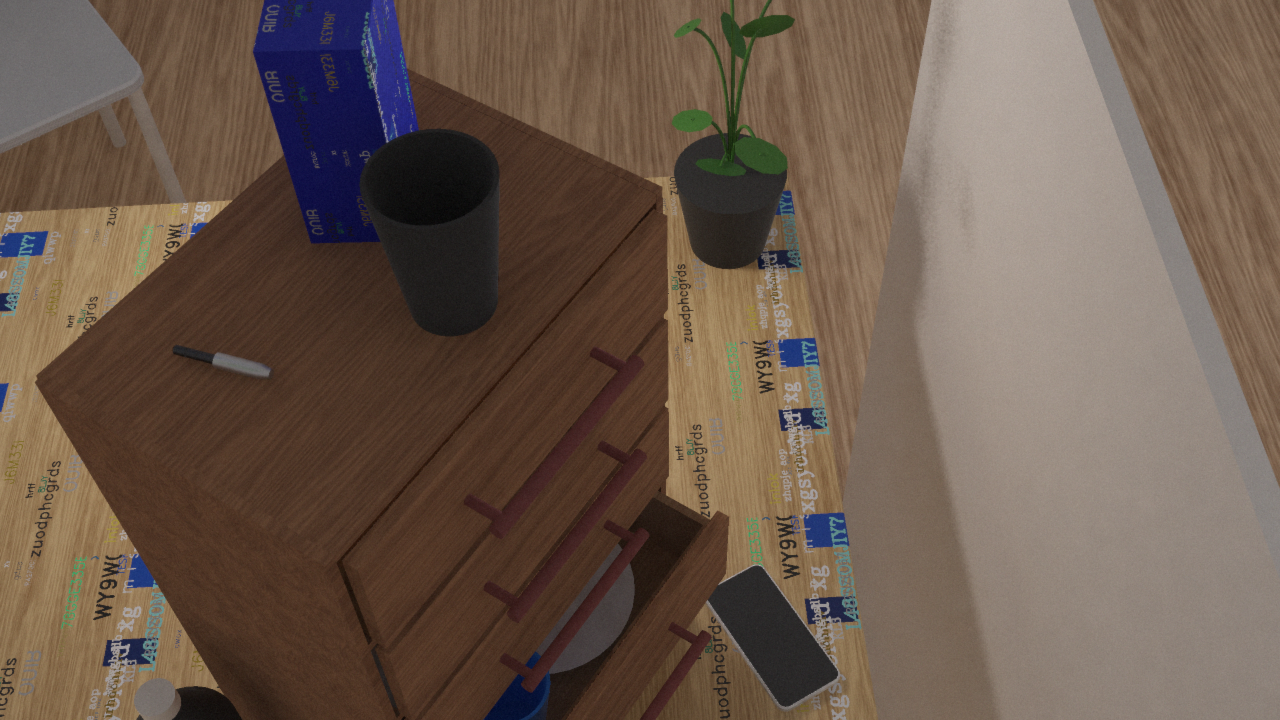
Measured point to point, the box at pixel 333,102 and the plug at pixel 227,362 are 0.6 ft apart.
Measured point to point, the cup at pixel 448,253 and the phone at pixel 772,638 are 2.3 ft apart.
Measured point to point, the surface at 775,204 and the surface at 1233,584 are 2.7 ft apart.
